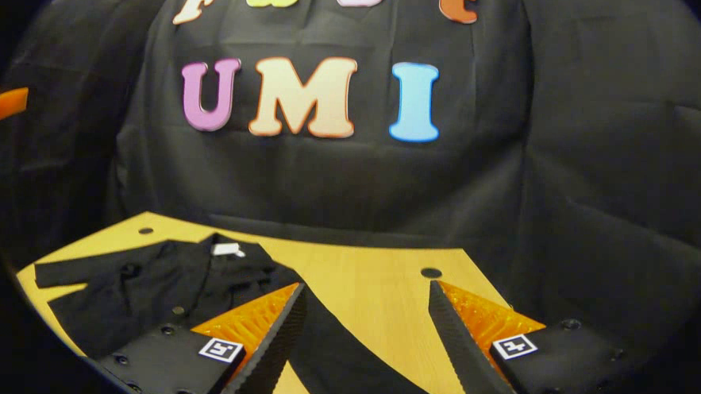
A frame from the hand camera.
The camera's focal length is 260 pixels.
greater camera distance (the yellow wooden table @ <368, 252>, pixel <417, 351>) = yellow wooden table @ <368, 252>
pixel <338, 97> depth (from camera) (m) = 0.806
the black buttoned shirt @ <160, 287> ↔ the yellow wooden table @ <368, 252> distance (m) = 0.536
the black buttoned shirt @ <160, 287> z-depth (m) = 0.397
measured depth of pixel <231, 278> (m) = 0.489
